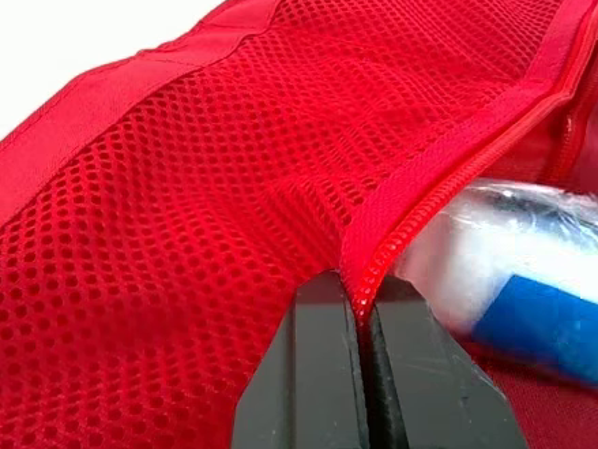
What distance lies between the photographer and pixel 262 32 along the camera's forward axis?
0.171 meters

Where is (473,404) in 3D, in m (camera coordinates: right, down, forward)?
(0.020, 0.020, 0.060)

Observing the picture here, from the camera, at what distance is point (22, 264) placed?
0.107 meters

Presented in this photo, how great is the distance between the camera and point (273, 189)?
12.8 centimetres

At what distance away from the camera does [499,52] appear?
171 millimetres

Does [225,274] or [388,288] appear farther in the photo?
[225,274]

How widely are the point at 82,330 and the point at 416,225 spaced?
64 mm

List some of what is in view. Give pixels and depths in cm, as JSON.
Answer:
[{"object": "red pouch", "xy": [135, 208], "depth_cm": 12.2}]

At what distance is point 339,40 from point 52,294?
116 millimetres

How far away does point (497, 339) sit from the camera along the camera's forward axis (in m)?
0.110

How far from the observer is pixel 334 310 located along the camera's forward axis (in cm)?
7.3

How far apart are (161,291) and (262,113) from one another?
0.060 metres

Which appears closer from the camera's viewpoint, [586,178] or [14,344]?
[14,344]

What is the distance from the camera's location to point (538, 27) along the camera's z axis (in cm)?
17.9

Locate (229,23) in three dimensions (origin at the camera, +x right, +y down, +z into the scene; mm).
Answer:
(-23, -66, 180)

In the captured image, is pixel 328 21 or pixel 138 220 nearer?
pixel 138 220

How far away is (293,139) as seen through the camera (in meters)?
0.139
